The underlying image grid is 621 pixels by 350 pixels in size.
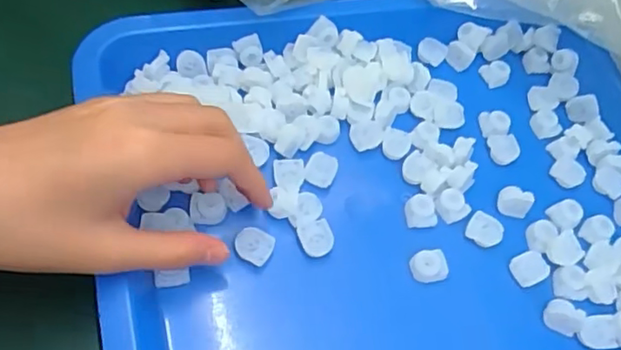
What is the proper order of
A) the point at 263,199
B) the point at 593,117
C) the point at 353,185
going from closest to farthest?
the point at 263,199, the point at 353,185, the point at 593,117

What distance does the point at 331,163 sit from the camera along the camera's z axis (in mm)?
328

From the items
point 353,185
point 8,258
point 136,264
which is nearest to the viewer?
point 8,258

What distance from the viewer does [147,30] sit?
331 mm

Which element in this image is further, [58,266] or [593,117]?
[593,117]

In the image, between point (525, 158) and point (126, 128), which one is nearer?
point (126, 128)

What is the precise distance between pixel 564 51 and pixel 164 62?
0.263 m

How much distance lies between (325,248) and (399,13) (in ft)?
0.551

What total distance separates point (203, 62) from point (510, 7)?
19.5 centimetres

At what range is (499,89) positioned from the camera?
0.392 meters

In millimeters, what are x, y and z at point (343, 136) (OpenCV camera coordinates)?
(19, -23, 346)

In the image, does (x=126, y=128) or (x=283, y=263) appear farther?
(x=283, y=263)

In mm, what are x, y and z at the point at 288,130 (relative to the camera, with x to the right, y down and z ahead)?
(-12, -25, 329)

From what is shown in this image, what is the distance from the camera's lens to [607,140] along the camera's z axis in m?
0.365

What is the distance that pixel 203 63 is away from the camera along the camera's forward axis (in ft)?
1.131

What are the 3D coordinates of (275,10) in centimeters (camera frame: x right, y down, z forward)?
(-2.1, -9.6, 34.3)

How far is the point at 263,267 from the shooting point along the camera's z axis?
0.297 m

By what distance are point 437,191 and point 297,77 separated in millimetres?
106

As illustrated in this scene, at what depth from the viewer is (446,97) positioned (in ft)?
1.205

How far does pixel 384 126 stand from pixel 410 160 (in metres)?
0.025

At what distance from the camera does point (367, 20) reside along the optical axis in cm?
37.4

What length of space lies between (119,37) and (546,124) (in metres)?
0.264

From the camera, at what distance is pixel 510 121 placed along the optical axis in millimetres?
370
